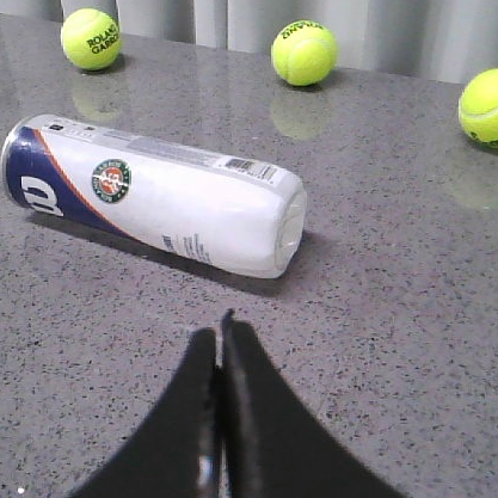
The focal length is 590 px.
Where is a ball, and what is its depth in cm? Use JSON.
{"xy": [305, 49], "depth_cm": 59.9}
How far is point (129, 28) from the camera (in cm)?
80.9
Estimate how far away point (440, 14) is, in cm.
63.9
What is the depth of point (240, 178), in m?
0.35
